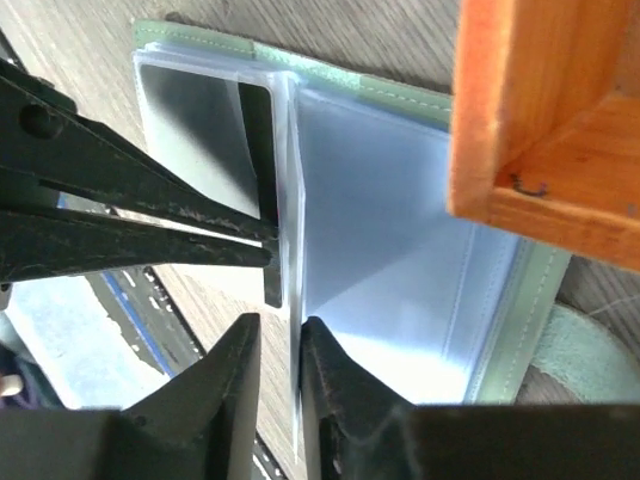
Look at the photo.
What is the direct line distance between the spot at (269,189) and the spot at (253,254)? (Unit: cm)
about 2.2 cm
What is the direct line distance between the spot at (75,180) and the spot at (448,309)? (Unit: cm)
about 10.2 cm
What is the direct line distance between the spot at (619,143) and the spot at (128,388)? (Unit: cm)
about 43.9 cm
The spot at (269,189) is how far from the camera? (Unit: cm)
about 16.8 cm
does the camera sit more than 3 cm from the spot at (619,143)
yes
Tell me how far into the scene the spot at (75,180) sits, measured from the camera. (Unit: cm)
about 12.4 cm
